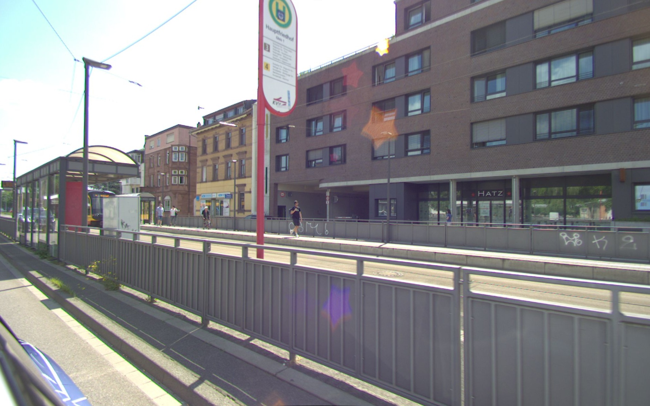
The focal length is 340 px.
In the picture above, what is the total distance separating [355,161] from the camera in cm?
2804

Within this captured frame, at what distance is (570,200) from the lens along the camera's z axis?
19.8m

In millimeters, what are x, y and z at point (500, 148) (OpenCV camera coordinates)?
(10951, -3165, 20450)

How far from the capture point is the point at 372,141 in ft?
89.2

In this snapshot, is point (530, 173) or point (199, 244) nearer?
point (199, 244)

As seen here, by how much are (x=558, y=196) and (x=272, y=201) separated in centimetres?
2458

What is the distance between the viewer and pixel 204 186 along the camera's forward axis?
4563cm

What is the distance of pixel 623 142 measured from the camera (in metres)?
16.6

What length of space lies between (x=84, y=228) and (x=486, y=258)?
10.4m

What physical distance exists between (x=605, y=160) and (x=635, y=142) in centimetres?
137

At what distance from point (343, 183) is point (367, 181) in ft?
8.22

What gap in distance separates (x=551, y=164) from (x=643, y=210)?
440 centimetres

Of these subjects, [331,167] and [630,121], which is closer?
[630,121]

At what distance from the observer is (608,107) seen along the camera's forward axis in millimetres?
17420

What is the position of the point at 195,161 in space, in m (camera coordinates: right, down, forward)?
(-19.79, -6.24, 53.50)

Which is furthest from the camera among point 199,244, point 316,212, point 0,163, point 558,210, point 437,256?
point 316,212

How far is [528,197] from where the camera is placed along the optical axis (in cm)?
2118

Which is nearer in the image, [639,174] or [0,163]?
[639,174]

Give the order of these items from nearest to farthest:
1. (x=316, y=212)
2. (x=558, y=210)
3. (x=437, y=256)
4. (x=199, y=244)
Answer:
(x=437, y=256) < (x=199, y=244) < (x=558, y=210) < (x=316, y=212)

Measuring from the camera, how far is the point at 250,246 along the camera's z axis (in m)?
15.4

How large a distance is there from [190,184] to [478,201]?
141 ft

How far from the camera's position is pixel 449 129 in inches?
892

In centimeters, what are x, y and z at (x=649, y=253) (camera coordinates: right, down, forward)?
(890, 137, 912)
